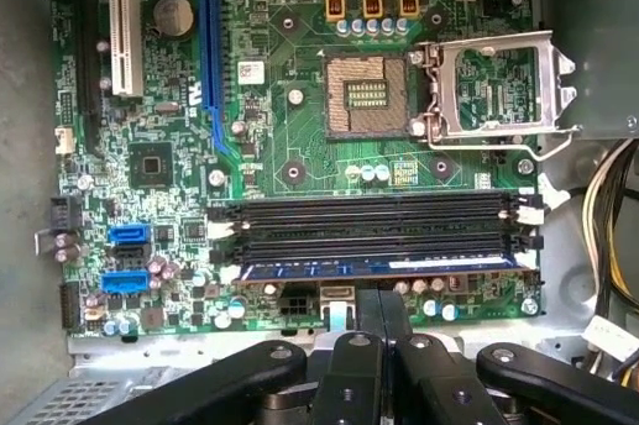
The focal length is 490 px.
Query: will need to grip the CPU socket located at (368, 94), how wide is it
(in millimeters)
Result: Close to 40 millimeters.
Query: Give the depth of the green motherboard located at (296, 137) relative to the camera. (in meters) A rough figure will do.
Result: Roughly 0.25 meters.
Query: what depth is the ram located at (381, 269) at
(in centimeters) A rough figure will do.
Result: Maybe 23 centimeters.
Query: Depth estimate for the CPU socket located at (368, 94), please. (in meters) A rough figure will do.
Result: 0.25 meters.
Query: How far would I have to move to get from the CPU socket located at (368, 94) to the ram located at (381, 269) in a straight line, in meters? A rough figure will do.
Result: I'd say 0.09 meters.
